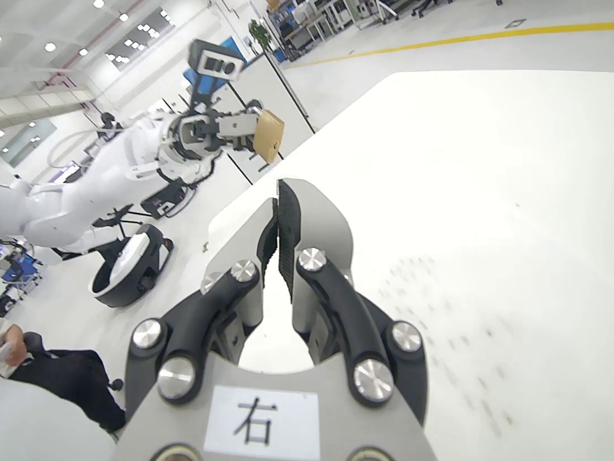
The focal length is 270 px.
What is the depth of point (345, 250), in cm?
9.3
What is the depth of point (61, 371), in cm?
104.1
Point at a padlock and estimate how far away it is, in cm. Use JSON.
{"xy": [268, 134], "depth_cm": 26.9}
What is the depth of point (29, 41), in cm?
457.4
